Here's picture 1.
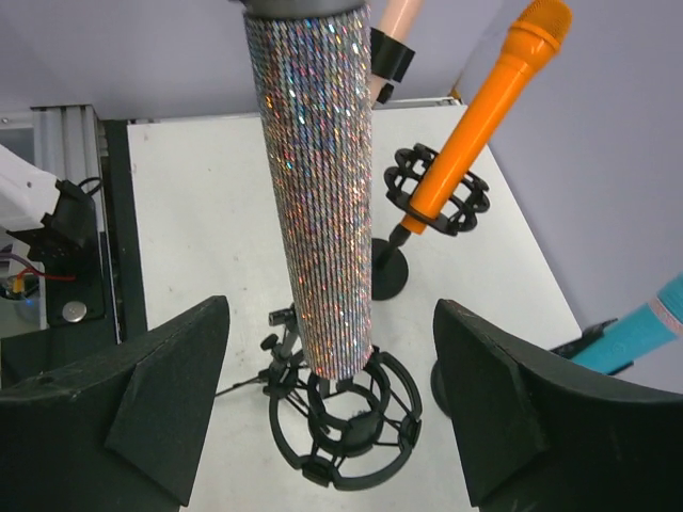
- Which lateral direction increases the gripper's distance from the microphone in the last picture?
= left
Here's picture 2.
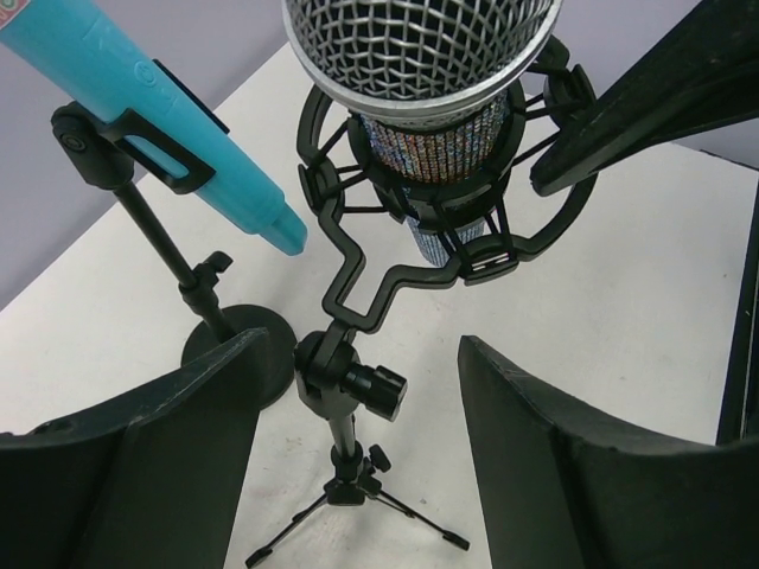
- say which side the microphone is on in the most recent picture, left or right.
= left
